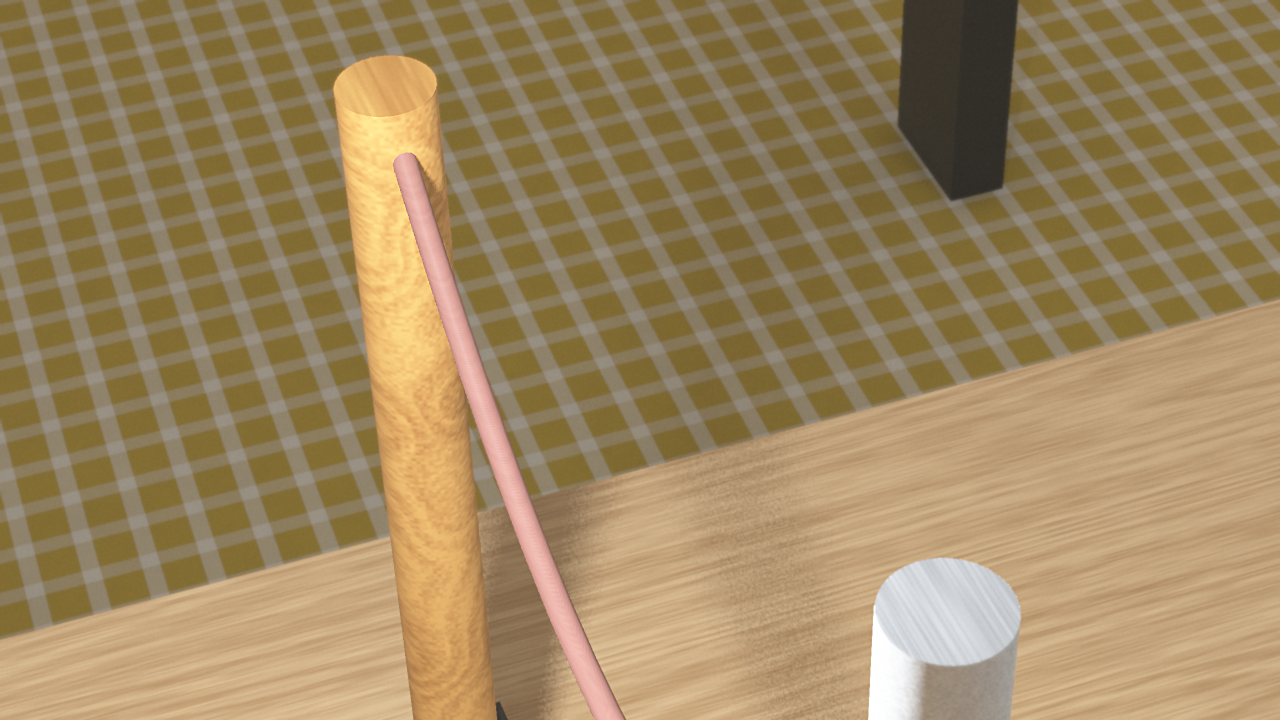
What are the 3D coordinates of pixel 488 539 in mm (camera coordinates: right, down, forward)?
(-49, 58, 870)

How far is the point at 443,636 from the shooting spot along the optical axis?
0.676m

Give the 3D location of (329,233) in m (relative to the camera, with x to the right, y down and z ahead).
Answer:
(-0.249, -0.101, 2.144)

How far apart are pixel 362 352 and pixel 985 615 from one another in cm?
173.7

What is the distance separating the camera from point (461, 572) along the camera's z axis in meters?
0.663

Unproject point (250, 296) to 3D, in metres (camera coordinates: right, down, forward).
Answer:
(-0.304, -0.050, 2.089)

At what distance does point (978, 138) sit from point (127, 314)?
68.2 cm

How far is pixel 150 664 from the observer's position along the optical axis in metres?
0.834

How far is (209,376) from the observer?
2021 millimetres

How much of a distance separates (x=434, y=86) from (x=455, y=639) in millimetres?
166

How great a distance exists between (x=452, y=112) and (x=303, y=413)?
1.246 feet

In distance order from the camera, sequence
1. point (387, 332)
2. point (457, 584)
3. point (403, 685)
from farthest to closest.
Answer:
point (403, 685)
point (457, 584)
point (387, 332)

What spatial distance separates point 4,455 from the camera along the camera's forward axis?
196.3 centimetres

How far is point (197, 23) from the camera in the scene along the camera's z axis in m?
2.367

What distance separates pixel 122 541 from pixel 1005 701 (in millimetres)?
1626

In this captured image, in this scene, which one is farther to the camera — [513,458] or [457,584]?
[457,584]

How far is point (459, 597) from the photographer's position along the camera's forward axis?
2.192 feet

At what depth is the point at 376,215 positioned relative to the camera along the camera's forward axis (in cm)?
58.5

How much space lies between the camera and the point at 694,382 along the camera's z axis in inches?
78.84

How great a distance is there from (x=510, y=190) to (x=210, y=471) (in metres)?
0.382

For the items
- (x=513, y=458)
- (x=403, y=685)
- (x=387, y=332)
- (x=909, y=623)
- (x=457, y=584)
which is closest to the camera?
(x=909, y=623)

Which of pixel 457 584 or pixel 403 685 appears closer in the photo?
pixel 457 584

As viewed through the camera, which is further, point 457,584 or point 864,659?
point 864,659
